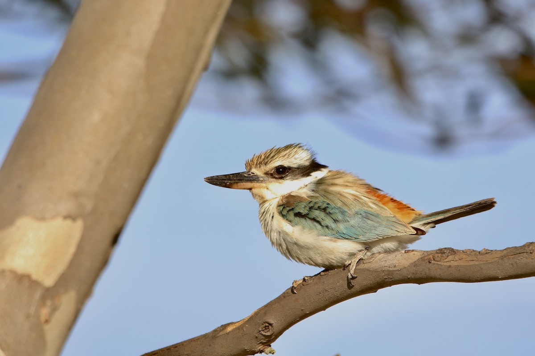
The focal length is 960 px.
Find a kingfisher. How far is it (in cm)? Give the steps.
Location: (331, 209)
Edge pixels: (204, 180), (491, 208)
Size in pixels = √((491 - 204)² + (208 - 180)²) = 288 px
Real size ≈ 19.3 cm
Depth = focal length · real size / size in pixels = 960 · 19.3 / 288 = 64.3 cm
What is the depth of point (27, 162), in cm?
44.3
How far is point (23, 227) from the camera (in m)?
0.439
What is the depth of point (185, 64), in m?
0.458
